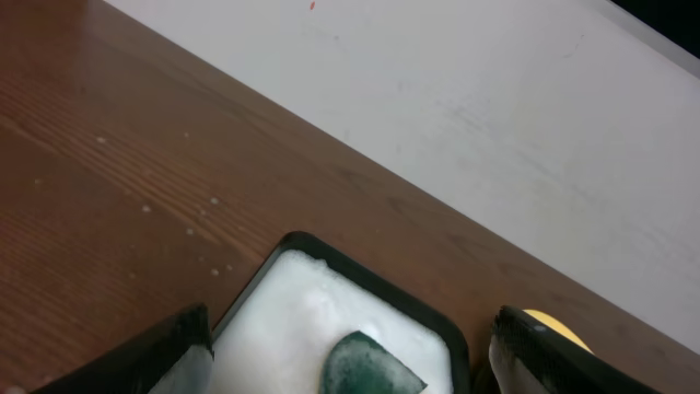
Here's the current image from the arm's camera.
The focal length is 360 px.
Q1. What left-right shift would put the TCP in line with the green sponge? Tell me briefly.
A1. For the green sponge: 0.8 cm to the right.

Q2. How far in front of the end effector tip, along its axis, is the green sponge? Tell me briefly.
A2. Around 9.7 cm forward.

